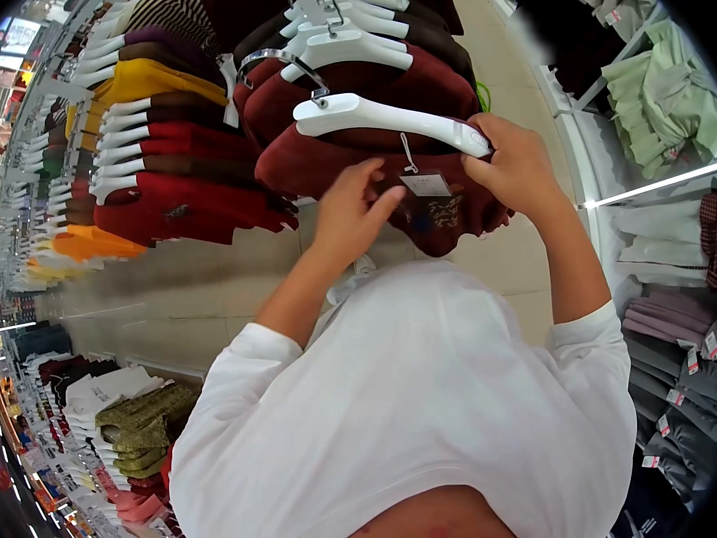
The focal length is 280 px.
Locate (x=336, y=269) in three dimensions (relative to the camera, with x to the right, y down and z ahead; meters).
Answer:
(-0.026, 0.001, 0.333)

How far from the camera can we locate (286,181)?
16.05 inches

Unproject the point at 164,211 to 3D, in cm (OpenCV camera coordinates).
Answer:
(-51.7, -16.2, 59.2)

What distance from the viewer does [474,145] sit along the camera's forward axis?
0.250 metres

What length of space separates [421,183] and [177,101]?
1.906 feet

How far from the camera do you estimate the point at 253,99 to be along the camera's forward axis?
36.9 cm

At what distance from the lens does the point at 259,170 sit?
0.381 meters

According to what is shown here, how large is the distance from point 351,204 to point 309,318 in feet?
0.507

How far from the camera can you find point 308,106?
227 millimetres

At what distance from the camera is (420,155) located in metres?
0.324

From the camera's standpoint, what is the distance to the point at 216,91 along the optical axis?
1.676ft

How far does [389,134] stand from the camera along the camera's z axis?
11.69 inches

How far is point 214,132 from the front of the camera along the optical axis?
494 millimetres

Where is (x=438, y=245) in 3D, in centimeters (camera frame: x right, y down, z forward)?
(21.2, -6.4, 71.2)
